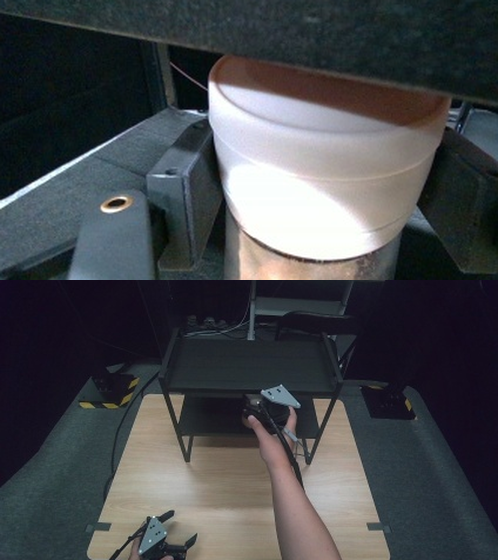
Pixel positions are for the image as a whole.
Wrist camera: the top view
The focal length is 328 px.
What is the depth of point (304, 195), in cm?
7.0
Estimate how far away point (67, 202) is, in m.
0.464
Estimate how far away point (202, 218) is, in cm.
8.3
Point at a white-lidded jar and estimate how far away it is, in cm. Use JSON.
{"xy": [324, 161], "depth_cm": 6.5}
